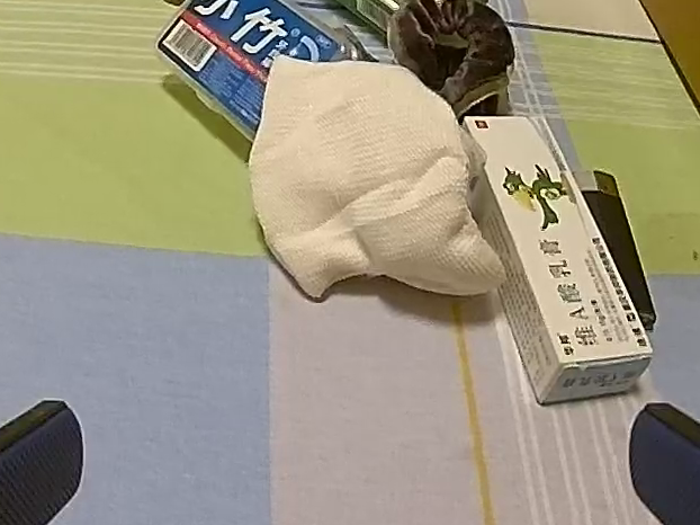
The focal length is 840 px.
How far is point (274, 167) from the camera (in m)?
0.302
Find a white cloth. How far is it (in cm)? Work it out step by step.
Location: (357, 165)
Edges: (250, 179), (474, 175)
Apparent size = sqrt((474 - 250)^2 + (179 - 175)^2) = 224 px
Real size: about 8.1 cm
Depth = focal length * real size / apparent size = 840 * 8.1 / 224 = 30.4 cm
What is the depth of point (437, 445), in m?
0.271
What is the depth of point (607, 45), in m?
0.454
